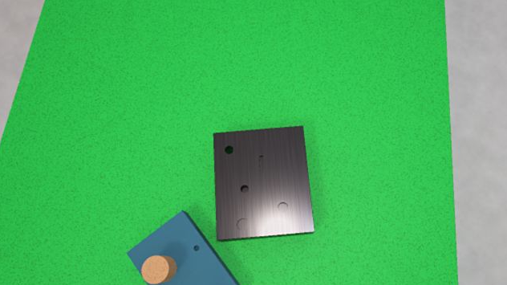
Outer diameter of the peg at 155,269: 27 millimeters
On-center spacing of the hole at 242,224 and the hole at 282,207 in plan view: 47 millimeters
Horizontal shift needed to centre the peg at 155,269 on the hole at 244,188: 119 millimeters
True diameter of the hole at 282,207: 11 millimeters
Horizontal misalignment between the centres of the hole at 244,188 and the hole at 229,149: 49 millimeters
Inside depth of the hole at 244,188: 15 millimeters
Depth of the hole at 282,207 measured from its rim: 7 millimeters
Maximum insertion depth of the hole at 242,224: 4 millimeters
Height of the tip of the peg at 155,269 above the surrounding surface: 28 millimeters
